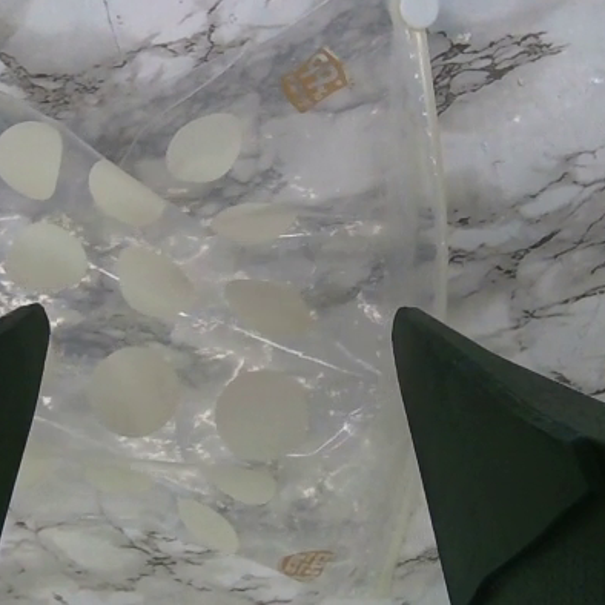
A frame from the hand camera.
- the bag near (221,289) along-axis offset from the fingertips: 1.3 inches.
